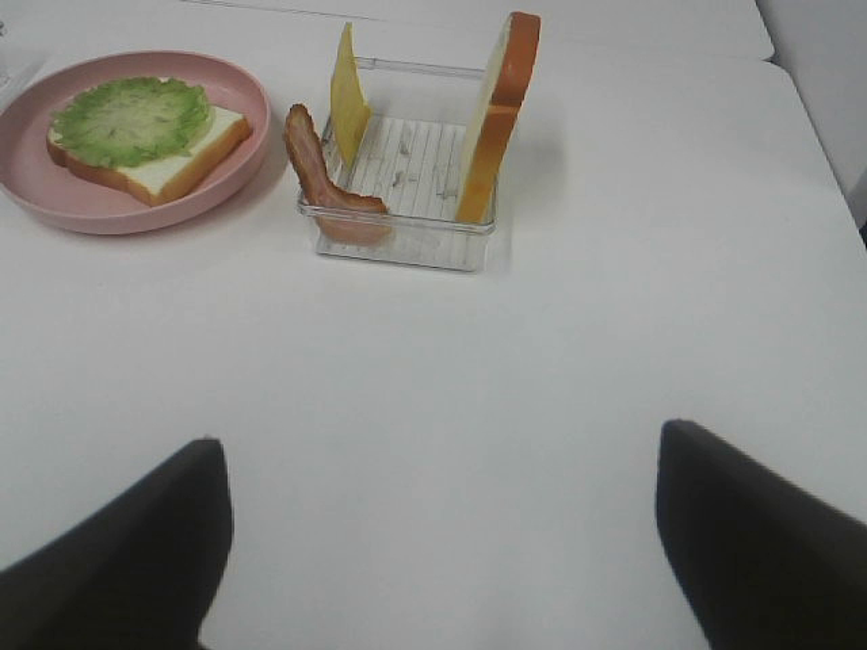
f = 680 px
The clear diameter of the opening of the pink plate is 19.7 cm.
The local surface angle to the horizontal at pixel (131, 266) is 0°.
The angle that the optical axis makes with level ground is 52°.
